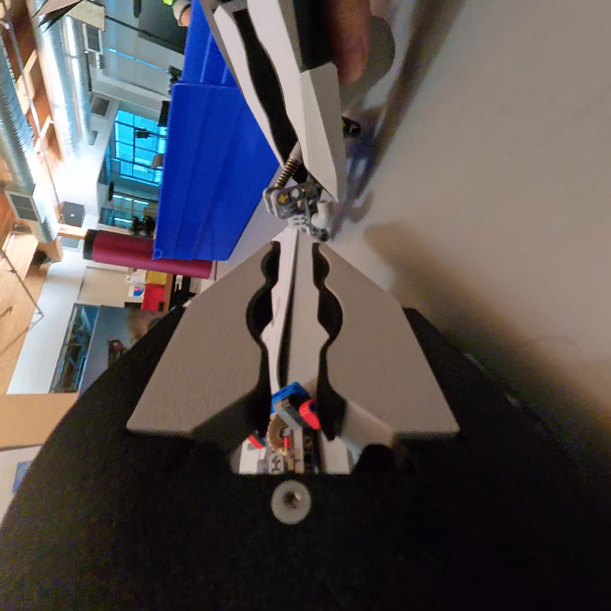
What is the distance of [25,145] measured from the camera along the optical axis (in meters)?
3.829

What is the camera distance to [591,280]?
0.255 feet

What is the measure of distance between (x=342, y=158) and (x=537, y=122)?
0.255 ft

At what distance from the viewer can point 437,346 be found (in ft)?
0.281

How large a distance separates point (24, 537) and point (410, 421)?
6.8 cm

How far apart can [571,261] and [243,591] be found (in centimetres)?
9.5

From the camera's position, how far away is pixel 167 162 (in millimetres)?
278

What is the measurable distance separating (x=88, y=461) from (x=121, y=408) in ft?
0.036

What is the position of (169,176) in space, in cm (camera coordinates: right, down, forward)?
(-13.2, -12.7, 29.7)

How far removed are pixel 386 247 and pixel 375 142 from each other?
61 mm

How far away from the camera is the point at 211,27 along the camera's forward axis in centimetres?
15.8

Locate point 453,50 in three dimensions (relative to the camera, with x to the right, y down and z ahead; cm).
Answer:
(5.8, -10.1, 12.1)

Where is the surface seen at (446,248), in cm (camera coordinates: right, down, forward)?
(5.0, -2.2, 11.6)

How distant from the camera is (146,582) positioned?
4.5 cm

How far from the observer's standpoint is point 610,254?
0.246 feet

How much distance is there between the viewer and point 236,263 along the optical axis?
0.420 m

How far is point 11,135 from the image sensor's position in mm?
3561

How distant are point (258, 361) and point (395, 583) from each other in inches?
1.85
